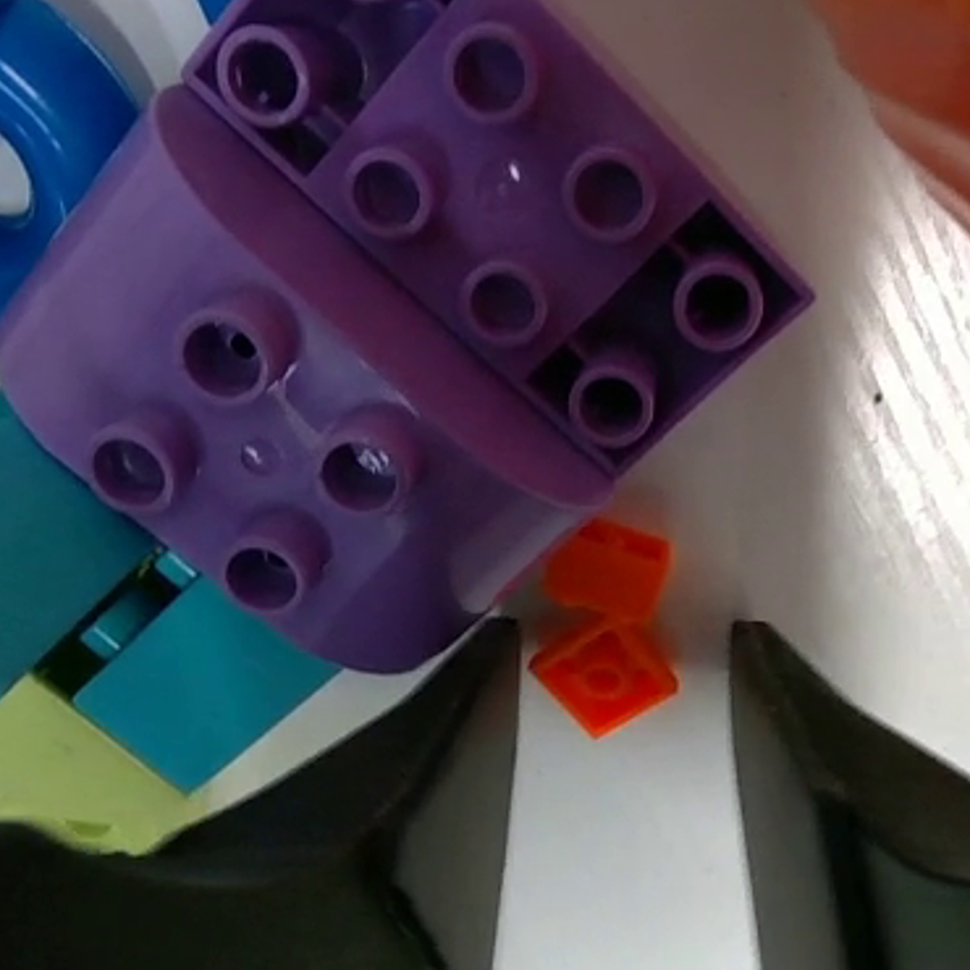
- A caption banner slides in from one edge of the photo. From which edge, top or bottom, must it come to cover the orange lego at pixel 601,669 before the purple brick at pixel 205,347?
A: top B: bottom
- B
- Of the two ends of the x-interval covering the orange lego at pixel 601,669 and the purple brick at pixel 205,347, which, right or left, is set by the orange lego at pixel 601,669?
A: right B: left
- A
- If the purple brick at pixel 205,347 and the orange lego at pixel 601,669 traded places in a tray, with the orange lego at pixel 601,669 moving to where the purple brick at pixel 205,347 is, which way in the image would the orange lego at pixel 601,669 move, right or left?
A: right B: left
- B
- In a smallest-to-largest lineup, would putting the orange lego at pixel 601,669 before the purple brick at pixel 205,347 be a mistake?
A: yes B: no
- B
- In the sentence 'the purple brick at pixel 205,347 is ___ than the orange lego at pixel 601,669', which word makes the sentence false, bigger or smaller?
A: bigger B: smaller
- B
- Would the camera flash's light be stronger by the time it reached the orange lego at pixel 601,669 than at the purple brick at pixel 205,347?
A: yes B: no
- B
